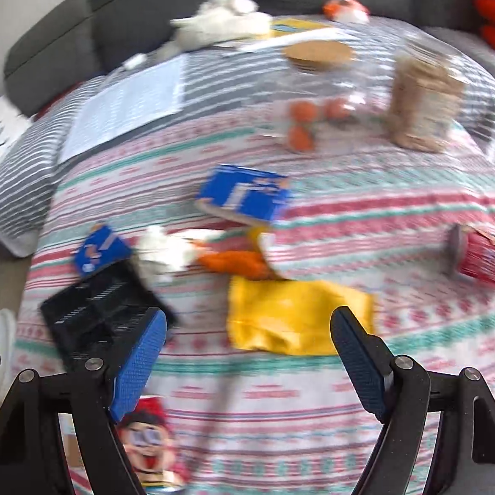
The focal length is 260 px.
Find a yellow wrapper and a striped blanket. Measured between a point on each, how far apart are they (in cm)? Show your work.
Yellow wrapper: at (295, 317), depth: about 19.9 cm
Striped blanket: at (438, 326), depth: about 17.7 cm
Gap across the image: about 13.0 cm
Depth gap = 19.9 - 17.7 = 2.2 cm
Total distance = sqrt(gap across the image^2 + depth gap^2) = sqrt(13.0^2 + 2.2^2) = 13.2 cm
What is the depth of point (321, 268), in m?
0.233
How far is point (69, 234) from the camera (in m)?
0.344
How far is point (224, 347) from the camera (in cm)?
21.6
